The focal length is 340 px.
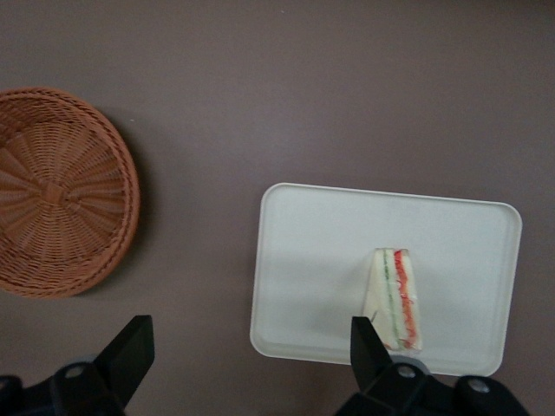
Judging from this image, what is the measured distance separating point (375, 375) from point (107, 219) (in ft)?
1.599

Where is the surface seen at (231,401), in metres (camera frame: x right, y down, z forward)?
(-0.077, 0.300, 0.531)

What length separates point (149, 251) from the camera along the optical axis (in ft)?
1.698

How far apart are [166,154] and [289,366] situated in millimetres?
376

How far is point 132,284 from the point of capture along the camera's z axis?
52.3cm

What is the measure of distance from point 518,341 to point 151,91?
669 mm

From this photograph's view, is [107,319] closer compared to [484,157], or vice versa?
[484,157]

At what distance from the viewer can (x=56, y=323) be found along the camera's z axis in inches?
20.95

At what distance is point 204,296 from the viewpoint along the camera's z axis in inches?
20.49

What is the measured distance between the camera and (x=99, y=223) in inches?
19.78

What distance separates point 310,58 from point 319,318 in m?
0.388

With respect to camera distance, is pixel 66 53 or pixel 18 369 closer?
pixel 66 53

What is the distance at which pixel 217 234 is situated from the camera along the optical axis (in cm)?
51.2

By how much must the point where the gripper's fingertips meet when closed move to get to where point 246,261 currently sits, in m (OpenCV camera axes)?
(-0.038, 0.022, 0.350)

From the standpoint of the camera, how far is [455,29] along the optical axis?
47.8cm

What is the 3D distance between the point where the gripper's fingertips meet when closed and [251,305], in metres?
0.368

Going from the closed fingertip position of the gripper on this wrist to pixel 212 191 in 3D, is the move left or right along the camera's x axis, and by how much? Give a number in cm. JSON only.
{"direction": "left", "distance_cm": 8.9}

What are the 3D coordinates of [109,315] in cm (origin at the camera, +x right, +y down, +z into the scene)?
(-26.9, 16.3, 52.8)

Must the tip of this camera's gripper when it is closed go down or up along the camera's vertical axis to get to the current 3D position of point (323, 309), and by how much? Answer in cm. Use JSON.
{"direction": "down", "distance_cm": 9.6}

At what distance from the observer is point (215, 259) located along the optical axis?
0.515 meters

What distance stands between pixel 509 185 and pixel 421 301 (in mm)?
214

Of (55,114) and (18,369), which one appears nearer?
(55,114)

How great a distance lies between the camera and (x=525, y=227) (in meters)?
0.494

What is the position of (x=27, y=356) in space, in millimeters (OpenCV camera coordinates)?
(-406, 232, 538)

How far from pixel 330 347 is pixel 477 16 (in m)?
0.530
